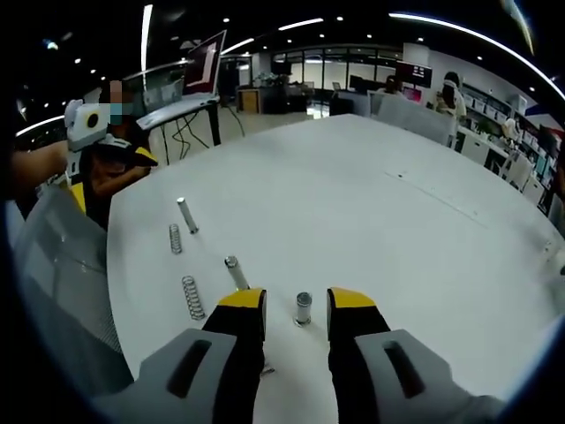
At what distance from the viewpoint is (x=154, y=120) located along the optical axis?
39.5cm

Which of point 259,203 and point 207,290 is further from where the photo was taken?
point 259,203

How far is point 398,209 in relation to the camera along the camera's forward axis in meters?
0.289

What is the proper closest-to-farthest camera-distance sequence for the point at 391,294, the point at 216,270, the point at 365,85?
1. the point at 391,294
2. the point at 216,270
3. the point at 365,85

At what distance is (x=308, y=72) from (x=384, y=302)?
594.3cm

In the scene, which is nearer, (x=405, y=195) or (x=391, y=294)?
(x=391, y=294)

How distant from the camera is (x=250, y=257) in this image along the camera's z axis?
224 millimetres

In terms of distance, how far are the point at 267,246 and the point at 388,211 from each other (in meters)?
0.207

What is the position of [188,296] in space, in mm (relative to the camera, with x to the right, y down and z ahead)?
(-116, 99, 176)

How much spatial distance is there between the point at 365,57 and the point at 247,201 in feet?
18.941

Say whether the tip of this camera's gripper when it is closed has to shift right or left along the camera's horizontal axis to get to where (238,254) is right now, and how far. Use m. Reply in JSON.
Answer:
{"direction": "left", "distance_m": 0.068}

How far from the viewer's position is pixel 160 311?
155 mm

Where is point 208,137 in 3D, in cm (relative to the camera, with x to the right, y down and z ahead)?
(-139.2, -125.4, 285.6)

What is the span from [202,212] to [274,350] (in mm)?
241

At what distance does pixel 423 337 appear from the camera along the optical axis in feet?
0.405

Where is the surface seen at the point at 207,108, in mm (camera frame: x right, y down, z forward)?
(-262, -326, 497)

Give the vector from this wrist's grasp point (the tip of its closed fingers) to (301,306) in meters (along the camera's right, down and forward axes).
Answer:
(0.005, 0.011, 0.002)

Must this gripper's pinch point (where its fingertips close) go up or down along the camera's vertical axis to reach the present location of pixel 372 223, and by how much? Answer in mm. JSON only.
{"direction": "up", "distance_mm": 42}

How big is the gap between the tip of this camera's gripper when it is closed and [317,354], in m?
0.073

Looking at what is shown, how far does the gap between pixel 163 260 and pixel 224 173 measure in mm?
243

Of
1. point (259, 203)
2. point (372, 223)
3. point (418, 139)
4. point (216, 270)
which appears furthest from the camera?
point (418, 139)

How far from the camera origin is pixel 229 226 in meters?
0.267

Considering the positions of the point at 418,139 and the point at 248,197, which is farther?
the point at 418,139

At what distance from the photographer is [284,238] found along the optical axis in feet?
0.811

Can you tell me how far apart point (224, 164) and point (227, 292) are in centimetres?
33.7

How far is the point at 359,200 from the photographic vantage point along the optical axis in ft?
1.025

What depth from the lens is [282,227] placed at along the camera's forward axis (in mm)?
265
